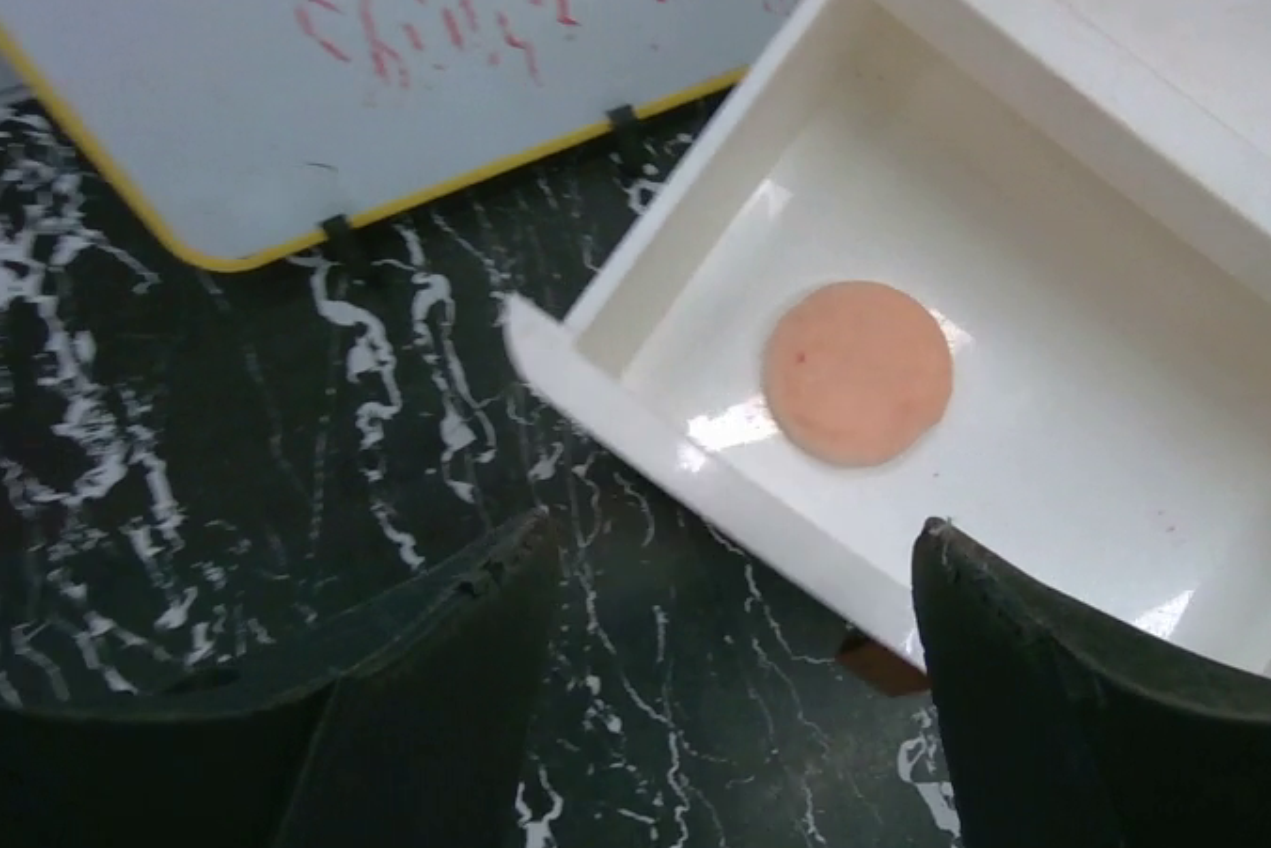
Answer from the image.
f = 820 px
At which pixel can you see the puff, and how far away, in centimeters? Answer "unknown" if you can't see it.
column 858, row 373, 26 cm

